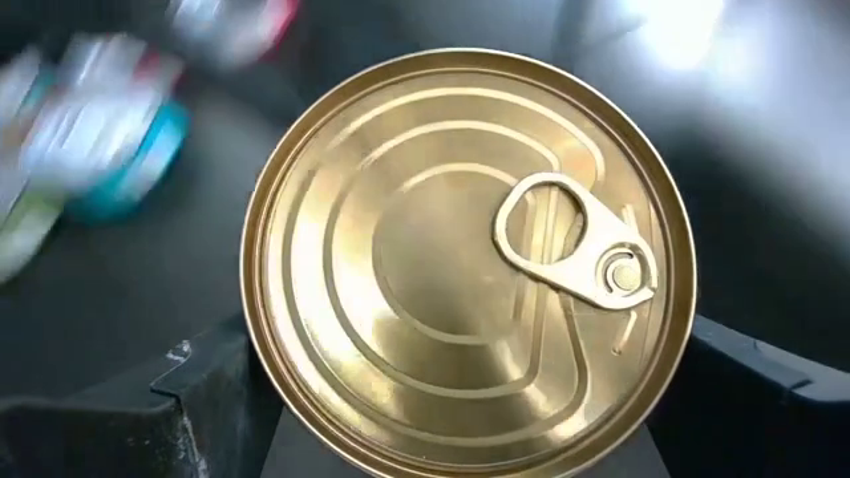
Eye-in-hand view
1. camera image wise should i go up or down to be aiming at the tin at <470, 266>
Up.
